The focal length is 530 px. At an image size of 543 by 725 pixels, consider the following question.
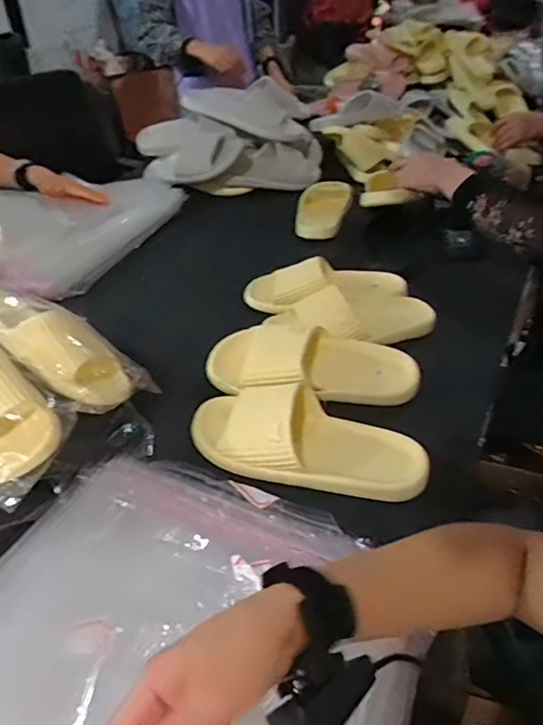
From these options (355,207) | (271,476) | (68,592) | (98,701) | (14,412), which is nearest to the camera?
(98,701)

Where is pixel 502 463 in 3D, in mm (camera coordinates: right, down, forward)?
(491, 215, 1135)

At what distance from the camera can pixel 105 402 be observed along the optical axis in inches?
22.67

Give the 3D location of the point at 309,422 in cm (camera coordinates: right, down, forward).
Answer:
(4.3, 6.7, 59.9)

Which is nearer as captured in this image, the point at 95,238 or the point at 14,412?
the point at 14,412

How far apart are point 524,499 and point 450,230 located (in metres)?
0.602

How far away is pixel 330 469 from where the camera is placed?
1.837ft

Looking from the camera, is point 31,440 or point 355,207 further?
point 355,207

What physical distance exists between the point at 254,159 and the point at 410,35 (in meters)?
1.282

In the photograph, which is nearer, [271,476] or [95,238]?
[271,476]

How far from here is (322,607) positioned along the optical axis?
1.043 feet

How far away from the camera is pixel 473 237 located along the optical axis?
919mm

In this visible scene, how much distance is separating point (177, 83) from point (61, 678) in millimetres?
1862

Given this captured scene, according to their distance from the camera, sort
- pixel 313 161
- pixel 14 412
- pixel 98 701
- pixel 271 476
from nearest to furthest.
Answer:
pixel 98 701 → pixel 14 412 → pixel 271 476 → pixel 313 161

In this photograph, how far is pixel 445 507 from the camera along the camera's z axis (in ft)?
3.932

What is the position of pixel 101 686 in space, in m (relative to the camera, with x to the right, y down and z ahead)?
(-0.124, 0.236, 0.396)

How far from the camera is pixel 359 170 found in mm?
1329

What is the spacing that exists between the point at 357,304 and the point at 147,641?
521 mm

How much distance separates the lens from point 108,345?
0.619 meters

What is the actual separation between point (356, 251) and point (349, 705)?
879mm

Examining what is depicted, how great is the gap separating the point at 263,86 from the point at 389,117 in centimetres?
34.5

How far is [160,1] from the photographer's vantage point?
1.669 meters

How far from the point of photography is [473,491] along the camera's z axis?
1.194 metres
